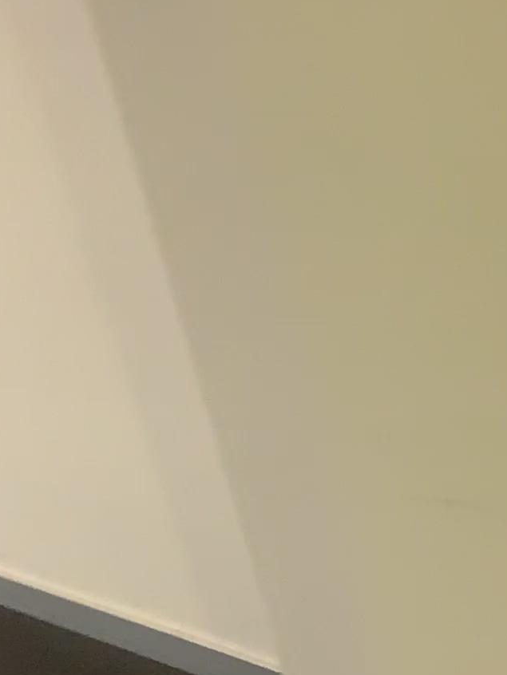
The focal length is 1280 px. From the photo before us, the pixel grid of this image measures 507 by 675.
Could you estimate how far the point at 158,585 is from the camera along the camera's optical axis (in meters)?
1.99

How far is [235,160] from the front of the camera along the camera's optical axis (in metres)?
1.13

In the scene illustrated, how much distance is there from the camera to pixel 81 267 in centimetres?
170

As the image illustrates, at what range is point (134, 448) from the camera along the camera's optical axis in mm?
1835

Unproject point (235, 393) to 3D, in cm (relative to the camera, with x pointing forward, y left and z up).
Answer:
(143, 2, -6)

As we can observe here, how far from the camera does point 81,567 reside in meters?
2.11

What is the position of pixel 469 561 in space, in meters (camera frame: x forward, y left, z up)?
(1.16, -0.20, -0.21)

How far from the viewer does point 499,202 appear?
3.09 ft

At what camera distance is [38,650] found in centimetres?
219

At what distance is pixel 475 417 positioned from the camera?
1.06m

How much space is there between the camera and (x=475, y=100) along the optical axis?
0.91m

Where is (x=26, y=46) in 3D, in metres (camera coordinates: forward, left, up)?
(1.55, 0.27, 0.34)
